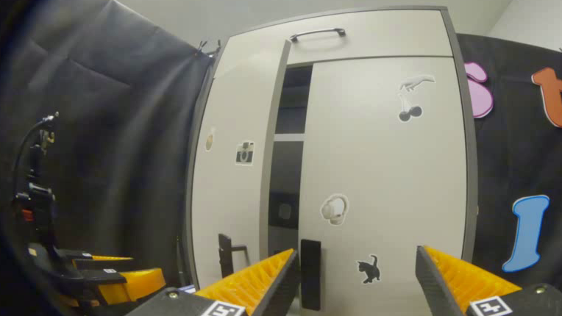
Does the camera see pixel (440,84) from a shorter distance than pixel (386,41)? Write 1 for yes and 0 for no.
1
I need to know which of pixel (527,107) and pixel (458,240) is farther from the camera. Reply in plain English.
The farther one is pixel (527,107).
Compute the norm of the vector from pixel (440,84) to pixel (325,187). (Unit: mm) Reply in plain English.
It's about 260 millimetres.
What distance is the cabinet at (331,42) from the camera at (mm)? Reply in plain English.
Roughly 394 millimetres.
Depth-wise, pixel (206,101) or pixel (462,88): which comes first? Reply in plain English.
Pixel (462,88), by the look of it.
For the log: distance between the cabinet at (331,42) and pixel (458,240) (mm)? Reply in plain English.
About 445 millimetres apart.
